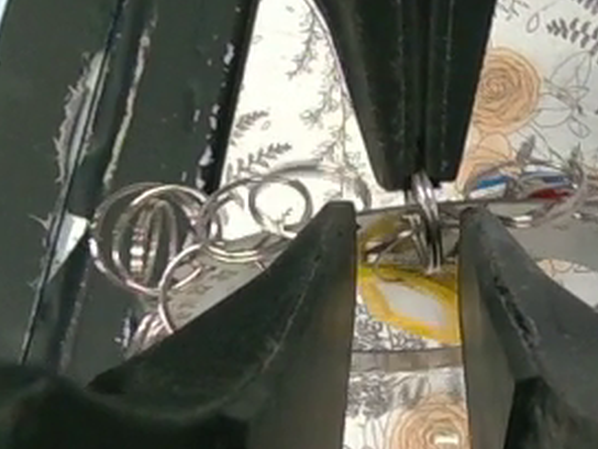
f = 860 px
point (x=508, y=392) camera distance = 8.6 cm
point-to-point distance point (x=293, y=159)–point (x=75, y=163) = 10.0 cm
camera-to-point (x=273, y=108) distance = 38.5 cm
point (x=75, y=163) range from camera = 40.0 cm
depth of point (x=555, y=31) = 36.0 cm
line length point (x=508, y=392) to point (x=82, y=230) = 32.6 cm
